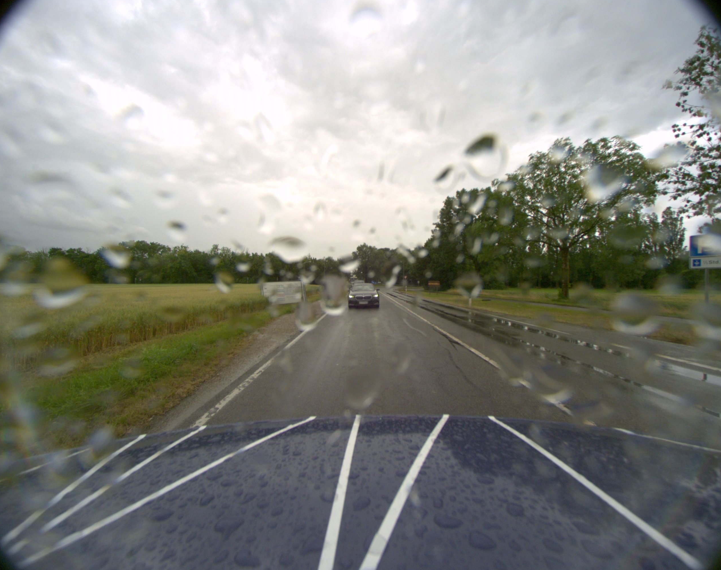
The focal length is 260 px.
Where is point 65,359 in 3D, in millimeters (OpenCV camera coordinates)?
(-7019, 1762, 6117)

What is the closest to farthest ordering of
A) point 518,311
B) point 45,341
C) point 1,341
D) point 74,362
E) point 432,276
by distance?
point 1,341
point 45,341
point 74,362
point 518,311
point 432,276

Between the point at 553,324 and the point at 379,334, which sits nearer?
the point at 379,334

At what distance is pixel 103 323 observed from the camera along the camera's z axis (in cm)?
721

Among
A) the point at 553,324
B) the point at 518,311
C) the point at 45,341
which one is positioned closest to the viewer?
the point at 45,341

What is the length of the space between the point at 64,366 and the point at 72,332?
2.60 feet

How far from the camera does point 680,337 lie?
8.32m

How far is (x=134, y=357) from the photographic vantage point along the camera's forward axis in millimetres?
6513

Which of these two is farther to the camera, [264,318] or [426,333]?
[264,318]

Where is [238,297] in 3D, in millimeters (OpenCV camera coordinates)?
(-7823, 814, 16504)

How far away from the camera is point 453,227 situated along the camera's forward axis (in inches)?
1332

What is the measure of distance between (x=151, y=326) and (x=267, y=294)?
35.6 feet

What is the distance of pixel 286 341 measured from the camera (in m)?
7.67

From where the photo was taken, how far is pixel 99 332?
6848mm

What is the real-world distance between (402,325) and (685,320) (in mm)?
13947

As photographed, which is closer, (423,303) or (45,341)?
(45,341)

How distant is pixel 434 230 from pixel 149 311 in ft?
116

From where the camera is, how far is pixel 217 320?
488 inches

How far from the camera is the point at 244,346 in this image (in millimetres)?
6949

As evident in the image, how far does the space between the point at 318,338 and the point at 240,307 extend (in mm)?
8699

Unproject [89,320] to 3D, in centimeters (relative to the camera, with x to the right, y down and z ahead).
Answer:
(-784, 104, 745)

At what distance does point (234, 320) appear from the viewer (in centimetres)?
1329

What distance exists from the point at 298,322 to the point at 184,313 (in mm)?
4363
